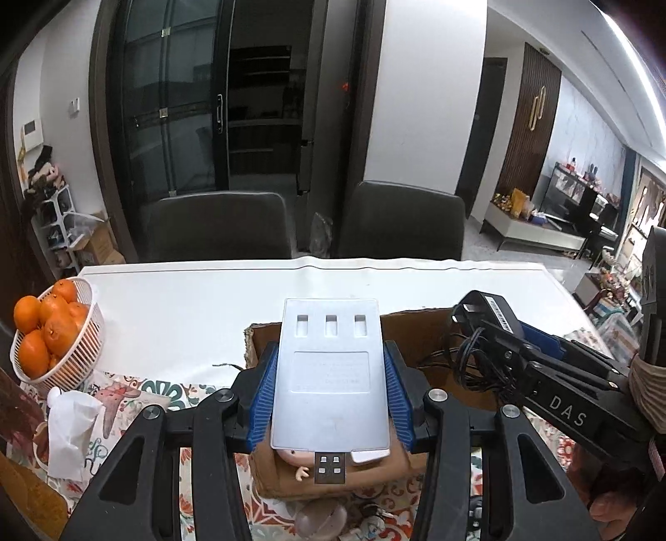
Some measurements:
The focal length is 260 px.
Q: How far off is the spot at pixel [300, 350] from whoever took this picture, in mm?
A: 111 millimetres
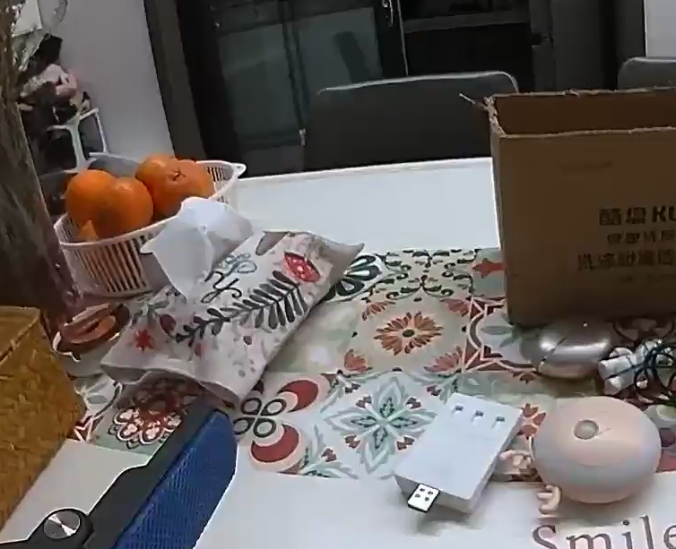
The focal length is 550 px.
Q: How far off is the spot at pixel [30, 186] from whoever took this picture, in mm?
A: 487 millimetres
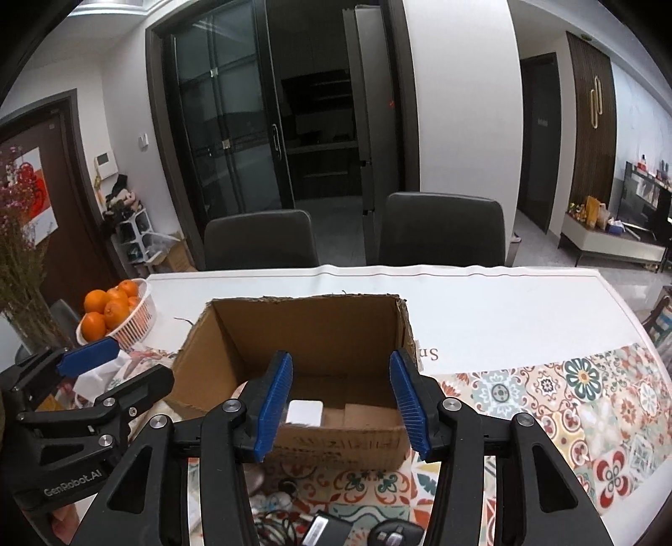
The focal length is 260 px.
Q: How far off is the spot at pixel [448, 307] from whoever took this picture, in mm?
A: 461 millimetres
